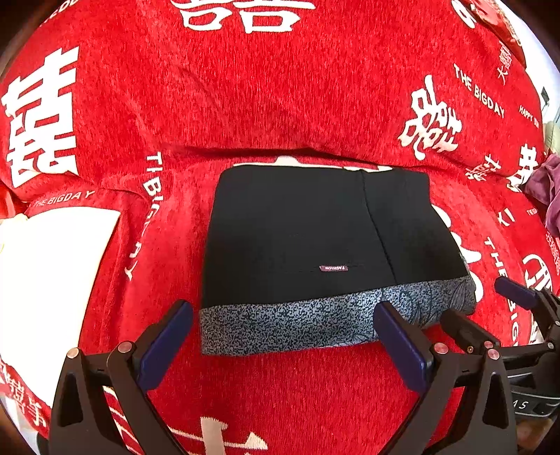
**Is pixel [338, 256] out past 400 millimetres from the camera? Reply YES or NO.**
NO.

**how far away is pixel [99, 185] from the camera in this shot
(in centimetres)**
30.8

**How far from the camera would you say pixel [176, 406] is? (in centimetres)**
14.0

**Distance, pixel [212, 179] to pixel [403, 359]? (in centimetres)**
34.0

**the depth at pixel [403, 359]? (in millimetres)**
70

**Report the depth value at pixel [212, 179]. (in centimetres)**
32.9

